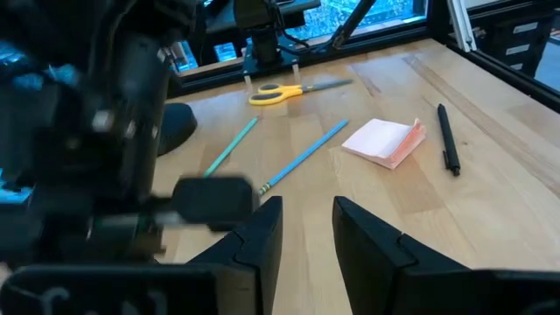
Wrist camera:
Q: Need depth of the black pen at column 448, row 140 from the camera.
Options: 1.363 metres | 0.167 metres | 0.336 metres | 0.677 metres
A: 0.336 metres
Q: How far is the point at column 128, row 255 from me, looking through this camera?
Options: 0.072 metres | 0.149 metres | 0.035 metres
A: 0.149 metres
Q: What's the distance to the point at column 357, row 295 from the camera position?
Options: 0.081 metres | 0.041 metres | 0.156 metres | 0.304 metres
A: 0.081 metres
